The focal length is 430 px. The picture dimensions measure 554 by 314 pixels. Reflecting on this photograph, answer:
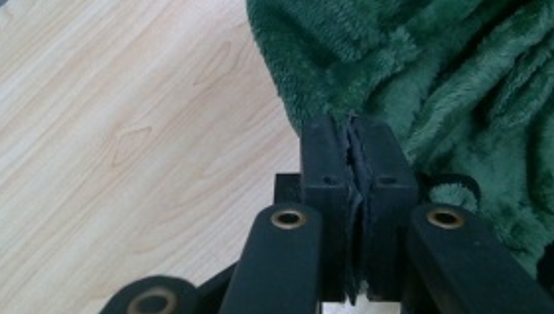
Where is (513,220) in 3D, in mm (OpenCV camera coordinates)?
(96, 26, 170)

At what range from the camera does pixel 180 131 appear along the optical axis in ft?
0.853

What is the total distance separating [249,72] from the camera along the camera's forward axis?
26.4cm

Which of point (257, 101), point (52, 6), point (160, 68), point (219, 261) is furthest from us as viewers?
point (52, 6)

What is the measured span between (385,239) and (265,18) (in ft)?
0.259

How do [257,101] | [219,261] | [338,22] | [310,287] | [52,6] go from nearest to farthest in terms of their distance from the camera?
[310,287]
[338,22]
[219,261]
[257,101]
[52,6]

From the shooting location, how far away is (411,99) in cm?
12.0

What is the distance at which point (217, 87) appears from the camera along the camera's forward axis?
265mm

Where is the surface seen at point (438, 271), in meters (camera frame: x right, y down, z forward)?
(0.023, 0.016, 0.061)

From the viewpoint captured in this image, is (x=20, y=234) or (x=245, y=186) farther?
(x=20, y=234)

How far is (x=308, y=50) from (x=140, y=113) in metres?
0.175

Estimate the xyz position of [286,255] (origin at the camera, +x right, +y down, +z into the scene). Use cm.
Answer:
(0.2, 1.4, 6.4)

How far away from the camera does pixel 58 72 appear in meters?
0.299

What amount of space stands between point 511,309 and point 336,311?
0.536 feet

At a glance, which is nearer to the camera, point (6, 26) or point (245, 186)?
point (245, 186)

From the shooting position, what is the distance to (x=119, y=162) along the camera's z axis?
261 millimetres

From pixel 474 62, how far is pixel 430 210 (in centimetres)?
8.2

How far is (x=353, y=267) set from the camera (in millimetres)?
87

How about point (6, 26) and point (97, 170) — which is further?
point (6, 26)

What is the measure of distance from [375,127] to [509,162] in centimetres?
10.7

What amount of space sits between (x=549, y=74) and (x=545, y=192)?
51mm

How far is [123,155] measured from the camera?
0.863ft

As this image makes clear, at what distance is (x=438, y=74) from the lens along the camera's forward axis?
13.5cm
